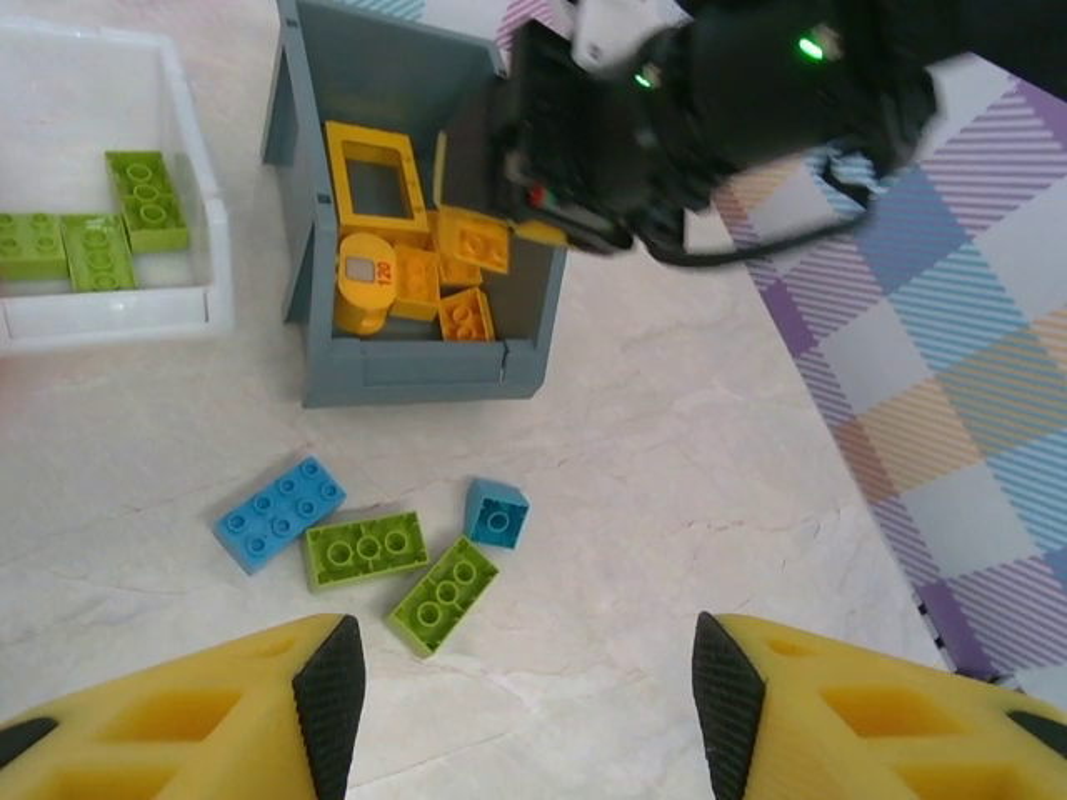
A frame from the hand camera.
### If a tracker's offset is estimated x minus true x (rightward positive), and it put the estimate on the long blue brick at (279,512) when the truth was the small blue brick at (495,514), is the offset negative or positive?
Negative.

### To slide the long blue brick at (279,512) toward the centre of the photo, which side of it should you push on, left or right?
Left.

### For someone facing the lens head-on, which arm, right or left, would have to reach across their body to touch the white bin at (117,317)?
Left.

